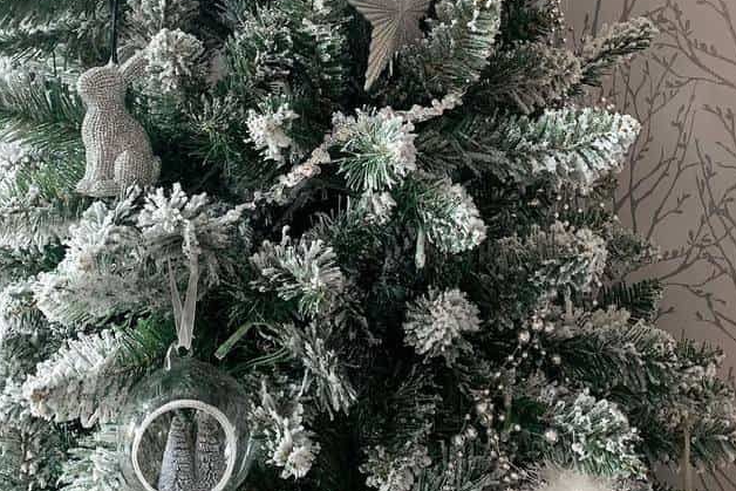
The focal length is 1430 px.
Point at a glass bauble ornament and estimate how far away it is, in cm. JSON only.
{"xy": [190, 435], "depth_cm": 86.8}
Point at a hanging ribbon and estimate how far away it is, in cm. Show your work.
Location: (185, 301)
Edge pixels: (168, 362), (190, 240)
Size in pixels = √((190 − 168)² + (362 − 240)²) = 124 px
Actual size ≈ 7.8 cm
Distance from the camera = focal length × actual size / size in pixels = 1430 × 7.8 / 124 = 90.0 cm
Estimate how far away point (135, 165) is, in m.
0.92
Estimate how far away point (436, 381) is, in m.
0.98
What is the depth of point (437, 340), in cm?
92.2
